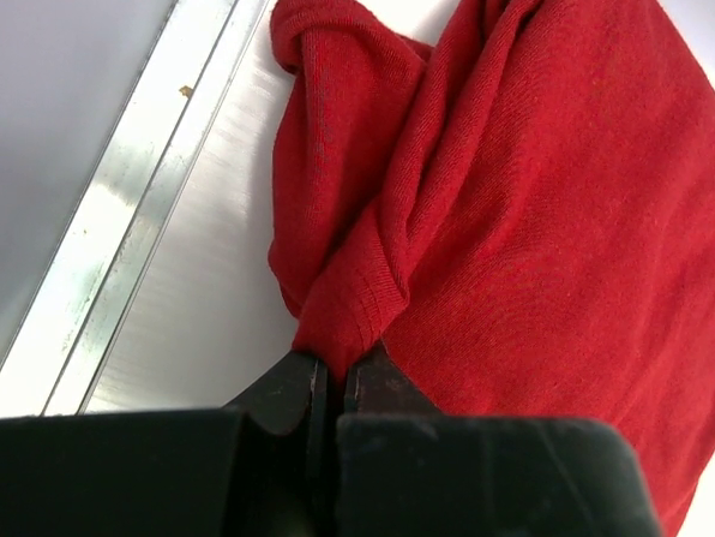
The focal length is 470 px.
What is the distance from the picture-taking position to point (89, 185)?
5.33 inches

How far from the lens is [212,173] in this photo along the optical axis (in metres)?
0.148

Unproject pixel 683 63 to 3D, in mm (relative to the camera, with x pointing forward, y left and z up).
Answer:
(165, -117, 74)

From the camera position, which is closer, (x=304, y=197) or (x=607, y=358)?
(x=304, y=197)

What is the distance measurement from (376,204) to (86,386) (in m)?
0.104

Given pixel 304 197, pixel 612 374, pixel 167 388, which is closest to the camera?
pixel 304 197

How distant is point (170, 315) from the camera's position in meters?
0.149

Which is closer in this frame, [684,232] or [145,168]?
[145,168]

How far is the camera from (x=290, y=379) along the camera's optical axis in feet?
0.301

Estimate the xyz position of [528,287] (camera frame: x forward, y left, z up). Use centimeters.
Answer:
(15.2, -5.6, -0.6)

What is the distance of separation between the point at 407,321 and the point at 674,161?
0.119 meters

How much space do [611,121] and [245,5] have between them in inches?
4.98

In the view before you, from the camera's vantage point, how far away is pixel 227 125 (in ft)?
0.484

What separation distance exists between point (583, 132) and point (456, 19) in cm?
5.6

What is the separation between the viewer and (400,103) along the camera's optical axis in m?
0.136

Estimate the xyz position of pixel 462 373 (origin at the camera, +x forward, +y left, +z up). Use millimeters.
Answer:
(148, -33, -33)

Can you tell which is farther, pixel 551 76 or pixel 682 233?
pixel 682 233

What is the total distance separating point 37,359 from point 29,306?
0.052 feet

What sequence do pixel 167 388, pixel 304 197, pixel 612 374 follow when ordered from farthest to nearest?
pixel 612 374 → pixel 167 388 → pixel 304 197

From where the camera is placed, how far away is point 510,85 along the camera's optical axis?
0.136 metres

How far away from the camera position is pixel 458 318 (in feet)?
0.472

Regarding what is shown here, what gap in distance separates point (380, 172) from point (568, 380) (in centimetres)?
10.2

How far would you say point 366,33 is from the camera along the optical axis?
5.02 inches
